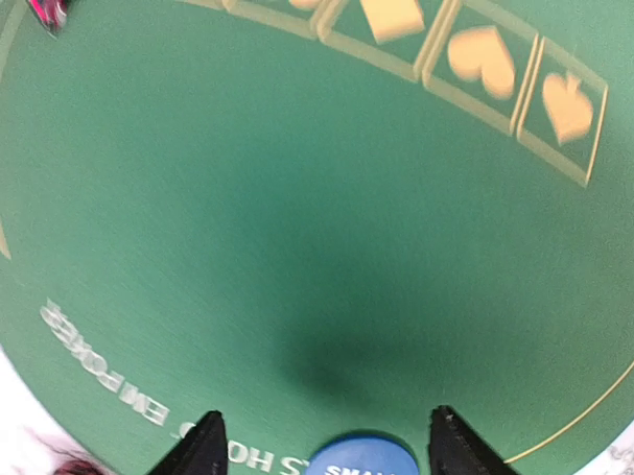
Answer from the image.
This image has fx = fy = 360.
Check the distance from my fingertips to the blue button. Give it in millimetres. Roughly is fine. 52
